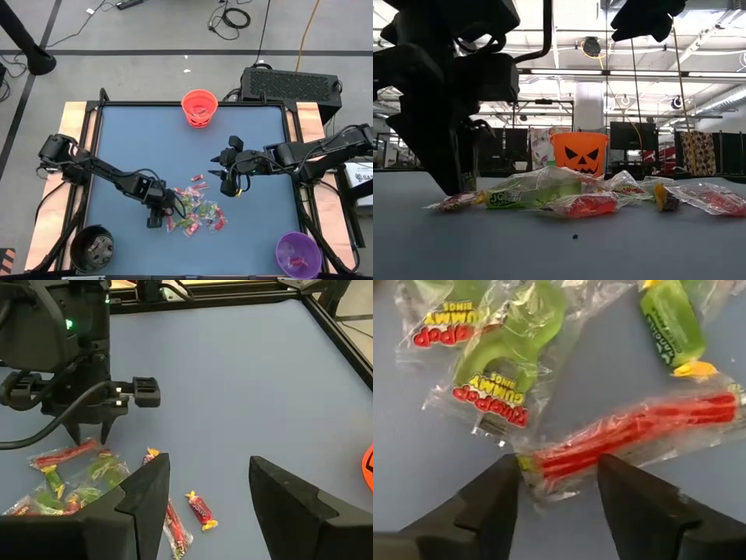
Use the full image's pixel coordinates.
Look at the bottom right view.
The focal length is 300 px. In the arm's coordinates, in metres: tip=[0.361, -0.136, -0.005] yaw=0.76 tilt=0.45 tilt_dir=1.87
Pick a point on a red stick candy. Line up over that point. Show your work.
Red stick candy: pixel (640, 432)
Going straight down, the gripper lands at: (558, 473)
Error right in the picture ≈ 0.031 m
Error up in the picture ≈ 0.015 m
Picture right, in the arm's axes = (cos(yaw), sin(yaw)) = (cos(0.76), sin(0.76)) = (0.725, 0.689)
Picture up, in the arm's axes = (-sin(yaw), cos(yaw)) = (-0.689, 0.725)
Move = error right × picture right + error up × picture up = 0.031 × (0.725, 0.689) + 0.015 × (-0.689, 0.725) = (0.012, 0.032) m
Target = tip + move = (0.361, -0.136) + (0.012, 0.032) = (0.373, -0.104) m
Distance to move = √(0.012² + 0.032²) = 0.034 m
Lined up to begin with (within 0.02 m)? 0.034 ≥ 0.02, so no
